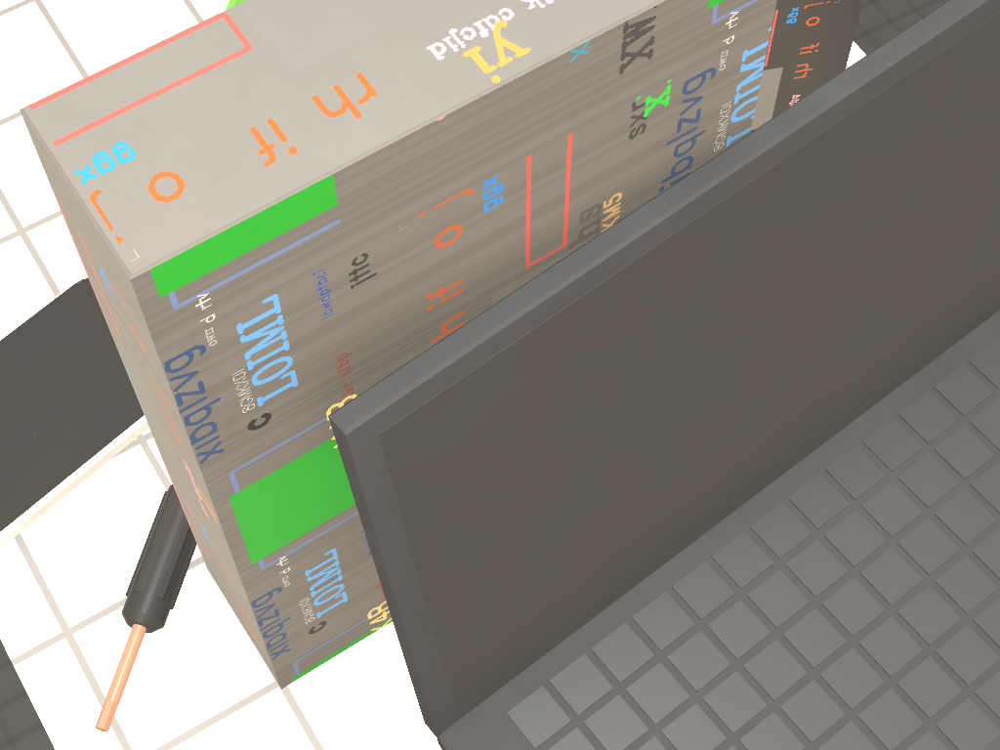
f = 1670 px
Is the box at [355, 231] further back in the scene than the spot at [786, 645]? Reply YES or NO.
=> NO
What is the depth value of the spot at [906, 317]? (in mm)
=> 604 millimetres
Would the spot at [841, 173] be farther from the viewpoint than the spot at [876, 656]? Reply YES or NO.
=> NO
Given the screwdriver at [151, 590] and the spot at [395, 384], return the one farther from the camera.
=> the screwdriver at [151, 590]
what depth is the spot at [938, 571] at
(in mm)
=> 605 millimetres
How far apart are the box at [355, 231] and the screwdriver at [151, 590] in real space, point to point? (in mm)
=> 248 millimetres
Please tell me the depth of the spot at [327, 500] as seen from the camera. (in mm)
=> 500 millimetres
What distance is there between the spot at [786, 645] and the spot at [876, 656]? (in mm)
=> 31 millimetres
